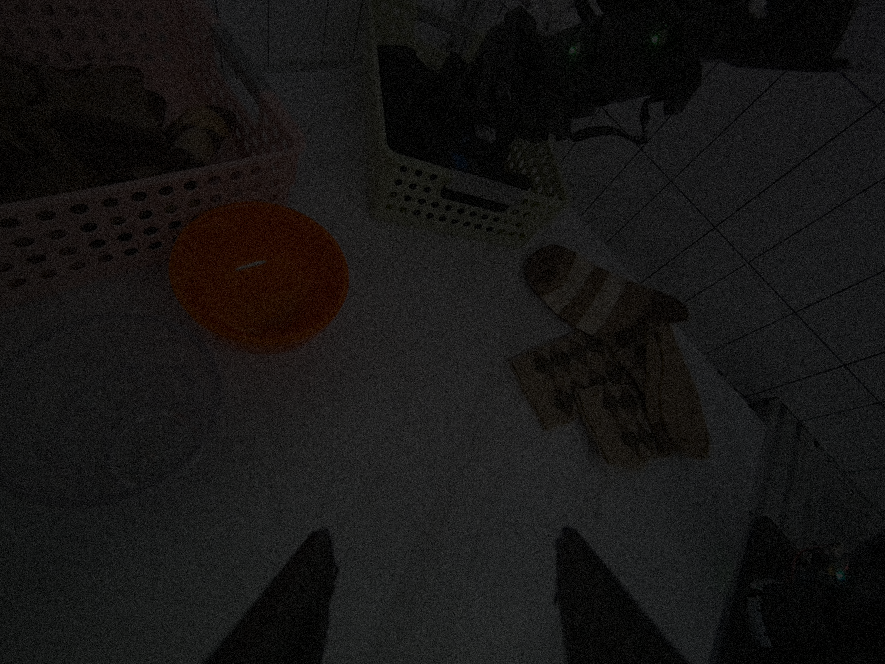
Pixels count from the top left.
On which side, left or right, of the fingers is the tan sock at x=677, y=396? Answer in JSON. {"result": "right"}
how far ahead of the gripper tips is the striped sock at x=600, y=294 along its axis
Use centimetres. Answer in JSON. {"result_cm": 33.7}
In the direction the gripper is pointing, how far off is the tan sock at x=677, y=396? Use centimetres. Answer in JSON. {"result_cm": 28.4}
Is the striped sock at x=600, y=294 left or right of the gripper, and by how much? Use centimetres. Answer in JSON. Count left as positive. {"left_cm": -19.3}
